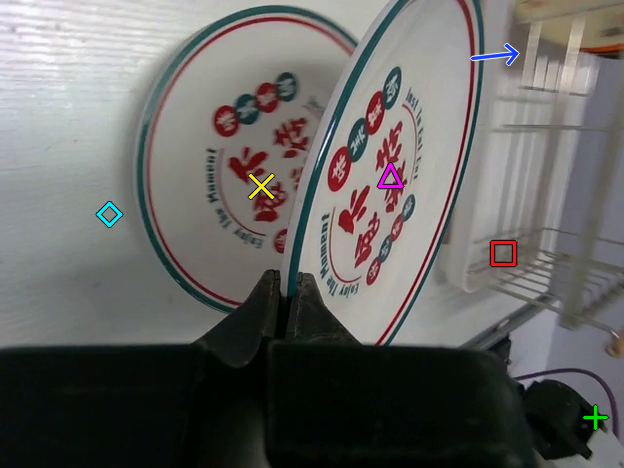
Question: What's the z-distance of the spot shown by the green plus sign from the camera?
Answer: 46.0 cm.

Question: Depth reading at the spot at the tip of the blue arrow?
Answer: 41.0 cm.

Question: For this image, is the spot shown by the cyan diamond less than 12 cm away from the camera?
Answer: No.

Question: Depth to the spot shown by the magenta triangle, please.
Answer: 20.4 cm.

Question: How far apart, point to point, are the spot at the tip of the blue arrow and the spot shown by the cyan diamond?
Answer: 43.3 cm.

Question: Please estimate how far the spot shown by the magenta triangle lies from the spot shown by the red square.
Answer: 36.9 cm.

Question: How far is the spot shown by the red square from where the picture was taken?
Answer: 49.9 cm.

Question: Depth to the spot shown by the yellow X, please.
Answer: 25.4 cm.

